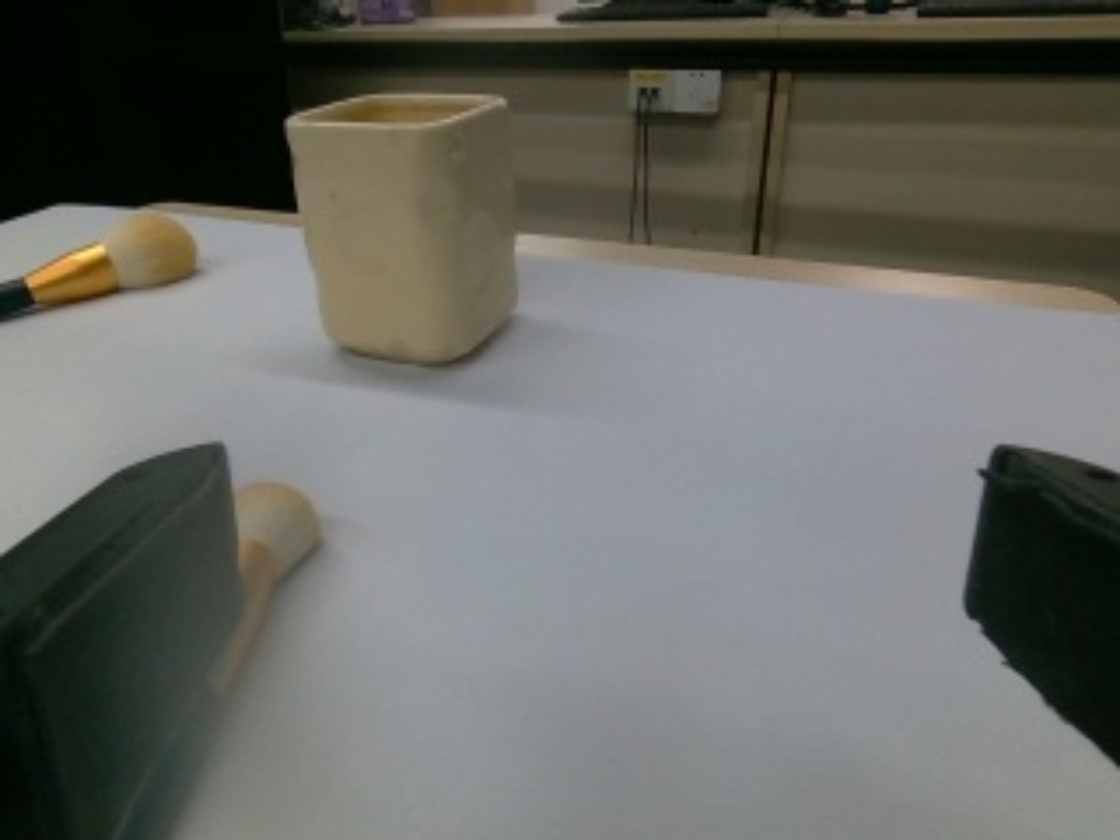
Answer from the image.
**Would a ruler show the cup at (404, 180) as wider than 5 cm?
A. Yes
B. No**
A.

**I want the one farther from the camera, the cup at (404, 180) or the big makeup brush at (141, 257).
A. the big makeup brush
B. the cup**
A.

